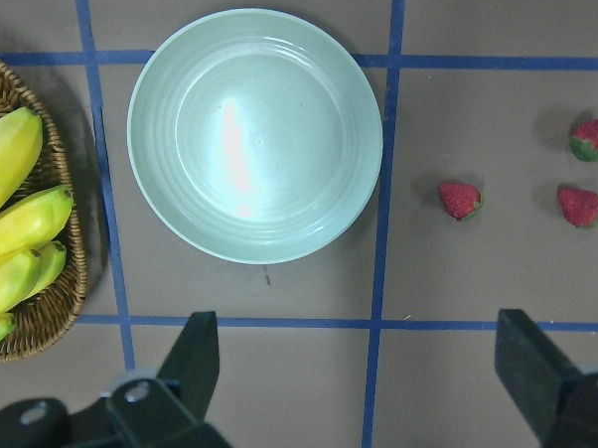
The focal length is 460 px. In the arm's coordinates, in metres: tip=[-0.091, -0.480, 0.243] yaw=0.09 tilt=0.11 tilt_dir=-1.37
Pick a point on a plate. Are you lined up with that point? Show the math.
Plate: at (253, 119)
Going straight down, the gripper lands at: (339, 167)
Gap right in the picture: about -0.069 m
Gap up in the picture: about 0.039 m
Picture right, in the arm's axes = (cos(yaw), sin(yaw)) = (cos(0.09), sin(0.09)) = (0.996, 0.090)
Picture up, in the arm's axes = (-sin(yaw), cos(yaw)) = (-0.090, 0.996)
Move = gap right * picture right + gap up * picture up = -0.069 * (0.996, 0.090) + 0.039 * (-0.090, 0.996) = (-0.072, 0.033) m
Goal = tip + move = (-0.091, -0.480) + (-0.072, 0.033) = (-0.163, -0.447) m
Length of the move = sqrt((-0.072)^2 + 0.033^2) = 0.079 m
Lined up (within 0.02 m)? 0.079 >= 0.02, so no
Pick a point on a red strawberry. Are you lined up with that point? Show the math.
Red strawberry: at (594, 139)
Going straight down, the gripper lands at: (339, 167)
Gap right in the picture: about 0.198 m
Gap up in the picture: about 0.022 m
Picture right, in the arm's axes = (cos(yaw), sin(yaw)) = (cos(0.09), sin(0.09)) = (0.996, 0.090)
Picture up, in the arm's axes = (-sin(yaw), cos(yaw)) = (-0.090, 0.996)
Move = gap right * picture right + gap up * picture up = 0.198 * (0.996, 0.090) + 0.022 * (-0.090, 0.996) = (0.195, 0.040) m
Goal = tip + move = (-0.091, -0.480) + (0.195, 0.040) = (0.104, -0.440) m
Length of the move = sqrt(0.195^2 + 0.040^2) = 0.199 m
Lined up (within 0.02 m)? 0.199 >= 0.02, so no
